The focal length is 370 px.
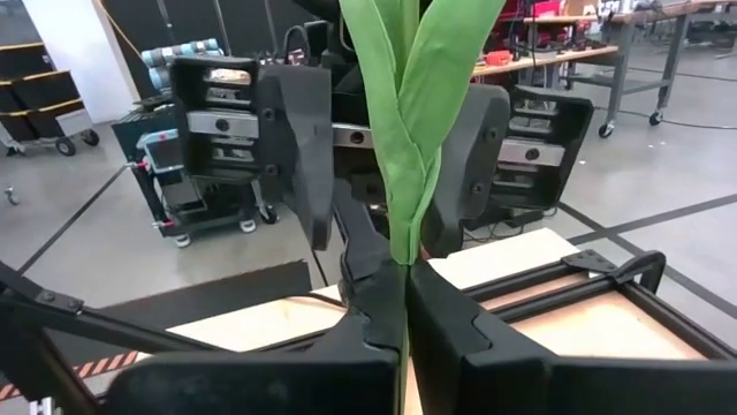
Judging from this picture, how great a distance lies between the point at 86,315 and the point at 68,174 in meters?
4.791

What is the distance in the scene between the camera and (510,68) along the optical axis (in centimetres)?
284.5

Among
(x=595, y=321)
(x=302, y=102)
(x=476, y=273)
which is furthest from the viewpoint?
(x=476, y=273)

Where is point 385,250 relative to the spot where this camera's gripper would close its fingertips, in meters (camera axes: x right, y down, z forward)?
(0.007, 0.028, 0.322)

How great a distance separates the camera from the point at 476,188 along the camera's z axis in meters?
0.148

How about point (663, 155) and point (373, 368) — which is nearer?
point (373, 368)

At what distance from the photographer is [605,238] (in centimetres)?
211.8

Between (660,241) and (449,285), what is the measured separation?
2.509m

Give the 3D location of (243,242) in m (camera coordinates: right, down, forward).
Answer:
(-0.834, 0.213, 2.454)

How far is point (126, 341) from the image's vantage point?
378 millimetres

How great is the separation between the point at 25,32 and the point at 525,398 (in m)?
6.230

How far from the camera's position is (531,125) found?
0.164 meters

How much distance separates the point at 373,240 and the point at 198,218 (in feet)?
7.811

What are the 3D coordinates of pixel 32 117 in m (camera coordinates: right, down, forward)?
(-4.047, -1.120, 4.428)

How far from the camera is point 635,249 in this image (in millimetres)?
1998

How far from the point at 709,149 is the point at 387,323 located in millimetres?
3952

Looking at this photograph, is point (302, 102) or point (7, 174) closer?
point (302, 102)

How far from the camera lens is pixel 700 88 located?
4.158 metres

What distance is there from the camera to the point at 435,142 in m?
0.102

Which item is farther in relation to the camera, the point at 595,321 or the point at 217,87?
the point at 595,321

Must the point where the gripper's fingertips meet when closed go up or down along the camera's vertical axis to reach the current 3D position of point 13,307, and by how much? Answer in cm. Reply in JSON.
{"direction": "down", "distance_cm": 6.8}

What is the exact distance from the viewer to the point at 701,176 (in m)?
2.573

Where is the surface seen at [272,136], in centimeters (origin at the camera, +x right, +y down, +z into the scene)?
(-3.9, -2.9, 14.9)

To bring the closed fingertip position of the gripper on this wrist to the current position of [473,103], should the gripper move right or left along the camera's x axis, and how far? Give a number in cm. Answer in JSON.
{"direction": "right", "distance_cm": 2.8}

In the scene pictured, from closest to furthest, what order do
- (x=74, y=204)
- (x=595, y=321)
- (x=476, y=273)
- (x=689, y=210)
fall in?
(x=595, y=321) < (x=476, y=273) < (x=689, y=210) < (x=74, y=204)

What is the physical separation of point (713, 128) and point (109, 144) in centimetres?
666.4

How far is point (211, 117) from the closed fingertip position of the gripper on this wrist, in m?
0.105
